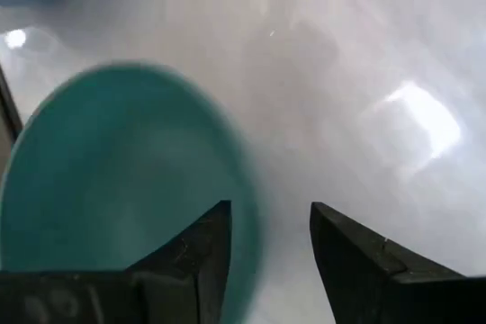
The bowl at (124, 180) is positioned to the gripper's left.
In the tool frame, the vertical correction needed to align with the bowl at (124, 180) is 1.1 inches down.
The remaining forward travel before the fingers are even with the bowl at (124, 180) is 3.6 inches.
